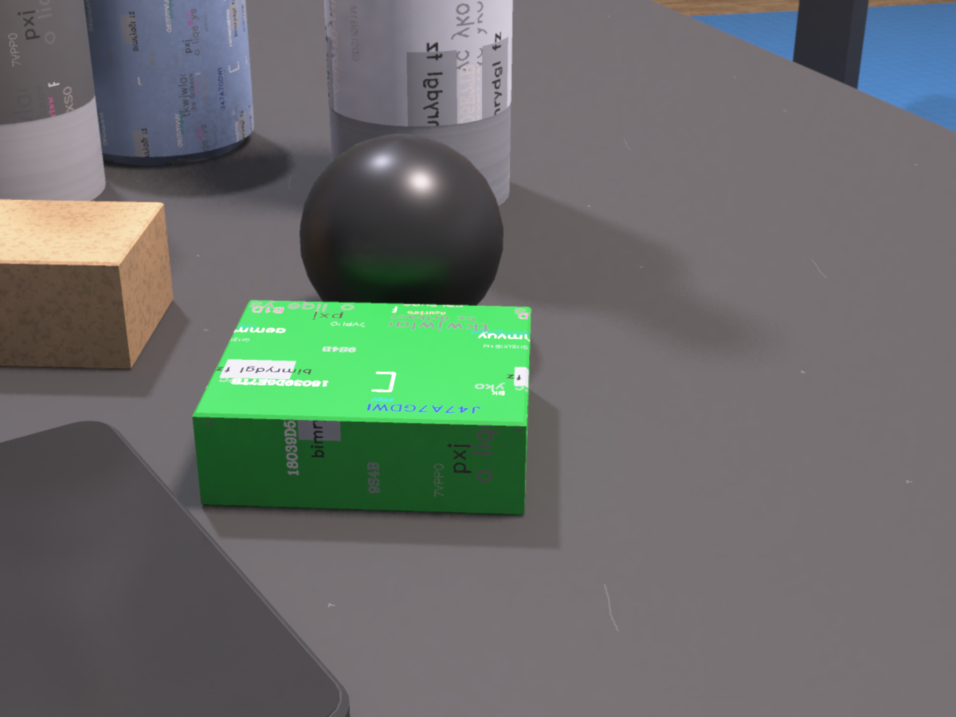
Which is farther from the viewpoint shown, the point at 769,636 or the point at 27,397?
the point at 27,397

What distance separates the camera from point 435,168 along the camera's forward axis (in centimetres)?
42.4

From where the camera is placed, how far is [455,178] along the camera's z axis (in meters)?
0.426

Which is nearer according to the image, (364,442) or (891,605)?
(891,605)

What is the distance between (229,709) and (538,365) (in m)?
0.188

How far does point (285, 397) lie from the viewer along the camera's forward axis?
359mm

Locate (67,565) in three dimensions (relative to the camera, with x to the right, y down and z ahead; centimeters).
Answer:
(-9.8, 4.9, 32.5)

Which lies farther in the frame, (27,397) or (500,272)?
(500,272)

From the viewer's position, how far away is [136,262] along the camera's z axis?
0.438 metres

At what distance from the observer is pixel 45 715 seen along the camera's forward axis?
0.912 feet

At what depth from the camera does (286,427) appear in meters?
0.352

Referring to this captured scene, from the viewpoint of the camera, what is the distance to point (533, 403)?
41.7 centimetres

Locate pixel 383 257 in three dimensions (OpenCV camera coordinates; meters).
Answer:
(-0.029, -0.031, 0.417)

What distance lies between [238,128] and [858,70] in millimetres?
2233

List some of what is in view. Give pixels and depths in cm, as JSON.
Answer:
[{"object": "ball", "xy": [401, 225], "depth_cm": 41.6}]

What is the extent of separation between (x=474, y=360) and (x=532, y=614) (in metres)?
0.084

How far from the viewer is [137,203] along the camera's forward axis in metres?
0.467

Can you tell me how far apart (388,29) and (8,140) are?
158 millimetres
